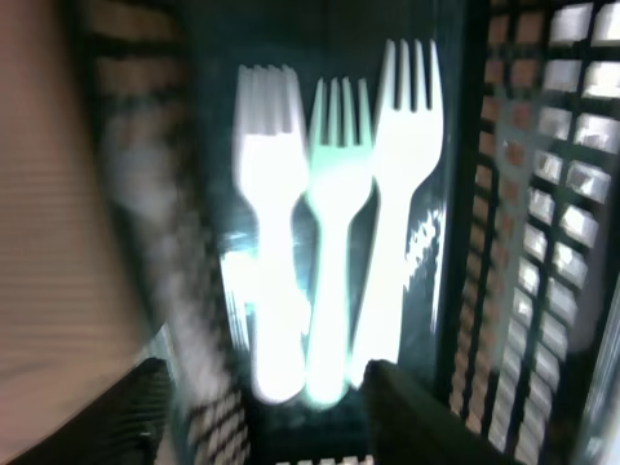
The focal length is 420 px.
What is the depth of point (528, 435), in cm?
14.6
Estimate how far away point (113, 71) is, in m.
0.16
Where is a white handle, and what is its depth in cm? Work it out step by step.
Pixel: (326, 389)
Opposite edges: (313, 314), (348, 316)
Apparent size = √((348 − 313)² + (316 − 314)²) = 35 px
Real size ≈ 1.7 cm
Distance from the camera = focal length × real size ÷ apparent size = 420 × 1.7 ÷ 35 = 20.4 cm
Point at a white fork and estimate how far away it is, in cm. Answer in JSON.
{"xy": [271, 156], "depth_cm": 16.8}
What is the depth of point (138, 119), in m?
0.17
